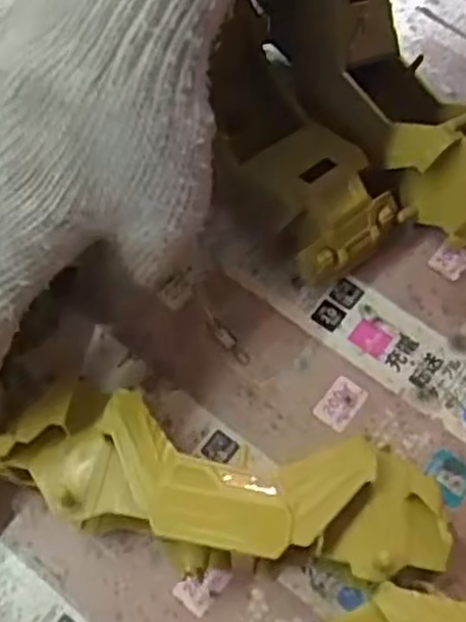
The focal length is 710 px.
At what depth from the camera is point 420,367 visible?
1.066 feet

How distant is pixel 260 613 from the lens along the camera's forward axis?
0.282 metres

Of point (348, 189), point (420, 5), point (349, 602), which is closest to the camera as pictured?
point (349, 602)

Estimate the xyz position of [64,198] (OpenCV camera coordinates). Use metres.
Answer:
(-0.052, -0.034, 0.221)

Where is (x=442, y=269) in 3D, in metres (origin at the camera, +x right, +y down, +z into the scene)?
(0.102, -0.020, 0.348)

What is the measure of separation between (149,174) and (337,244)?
11.3 centimetres

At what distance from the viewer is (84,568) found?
28.9 centimetres

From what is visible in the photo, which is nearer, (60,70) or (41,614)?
(60,70)

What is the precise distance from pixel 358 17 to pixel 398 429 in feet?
0.631

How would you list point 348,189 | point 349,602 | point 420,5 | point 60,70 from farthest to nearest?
point 420,5 > point 348,189 > point 349,602 > point 60,70

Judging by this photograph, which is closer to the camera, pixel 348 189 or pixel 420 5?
pixel 348 189

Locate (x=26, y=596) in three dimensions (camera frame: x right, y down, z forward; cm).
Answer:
(-8.3, 11.4, 28.4)

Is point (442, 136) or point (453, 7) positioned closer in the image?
point (442, 136)

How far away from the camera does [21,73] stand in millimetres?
215

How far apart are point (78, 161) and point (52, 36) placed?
0.037 m

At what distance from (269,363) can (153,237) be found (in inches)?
4.25

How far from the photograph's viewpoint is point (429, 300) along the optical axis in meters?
0.339

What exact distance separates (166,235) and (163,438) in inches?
2.95

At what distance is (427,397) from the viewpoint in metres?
0.319

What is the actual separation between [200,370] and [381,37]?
0.183 metres

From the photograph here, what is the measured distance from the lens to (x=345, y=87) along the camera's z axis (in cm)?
33.7

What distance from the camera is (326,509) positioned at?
0.244m

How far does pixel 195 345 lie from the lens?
0.330m
